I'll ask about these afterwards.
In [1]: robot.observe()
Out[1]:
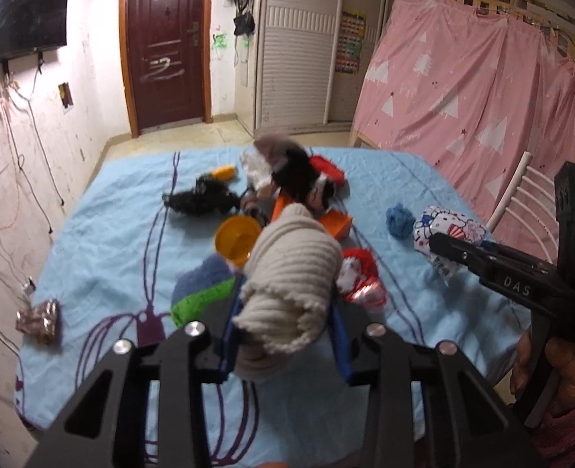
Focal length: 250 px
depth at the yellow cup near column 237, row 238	0.21m.
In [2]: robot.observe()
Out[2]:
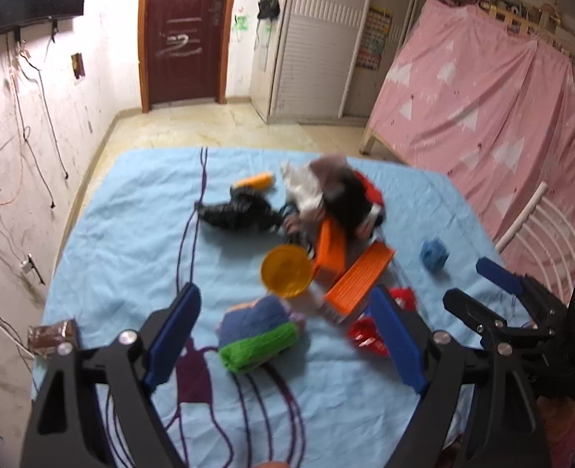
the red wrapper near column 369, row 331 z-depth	0.17m.
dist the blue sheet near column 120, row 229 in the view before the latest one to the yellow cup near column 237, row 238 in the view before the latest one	0.14m.
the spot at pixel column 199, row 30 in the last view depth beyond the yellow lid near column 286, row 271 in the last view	1.44m.
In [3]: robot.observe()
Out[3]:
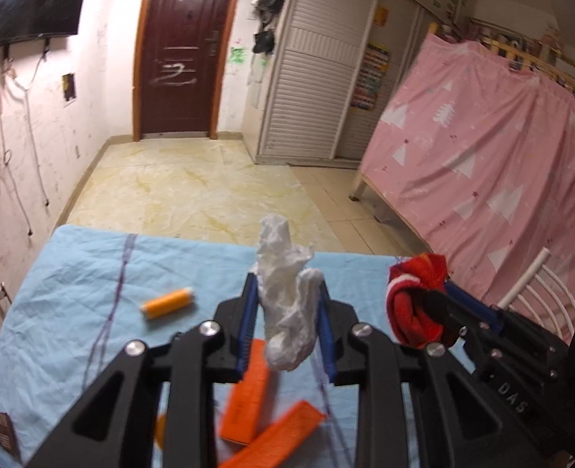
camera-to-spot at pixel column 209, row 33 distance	1.64m.
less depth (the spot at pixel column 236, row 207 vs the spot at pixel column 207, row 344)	The spot at pixel column 207, row 344.
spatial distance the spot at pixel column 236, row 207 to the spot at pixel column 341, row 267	1.38m.
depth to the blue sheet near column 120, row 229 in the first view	0.22m.
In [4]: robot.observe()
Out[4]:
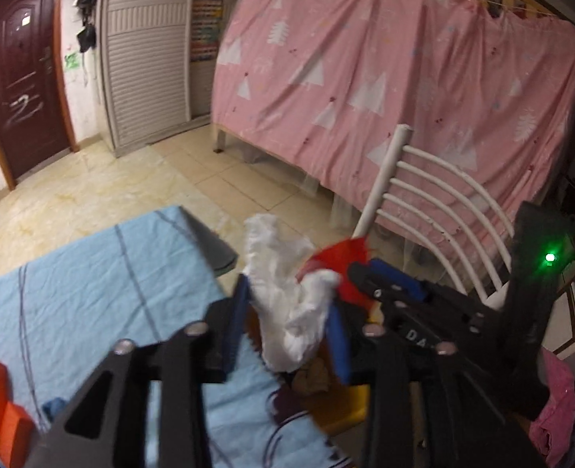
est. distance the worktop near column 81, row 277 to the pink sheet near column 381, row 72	1.27m.
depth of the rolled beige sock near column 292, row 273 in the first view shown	0.09m.
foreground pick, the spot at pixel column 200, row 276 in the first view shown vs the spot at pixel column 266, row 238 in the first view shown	The spot at pixel column 266, row 238 in the first view shown.
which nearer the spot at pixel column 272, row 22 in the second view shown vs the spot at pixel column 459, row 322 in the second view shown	The spot at pixel column 459, row 322 in the second view shown.
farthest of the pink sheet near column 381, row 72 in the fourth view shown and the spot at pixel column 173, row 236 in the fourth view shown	The pink sheet near column 381, row 72 in the fourth view shown.
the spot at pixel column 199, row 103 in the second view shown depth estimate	2.25m.
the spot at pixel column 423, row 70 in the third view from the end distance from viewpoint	1.24m.
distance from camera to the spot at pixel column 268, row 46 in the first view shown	1.58m.
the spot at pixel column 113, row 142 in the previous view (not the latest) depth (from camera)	1.94m.
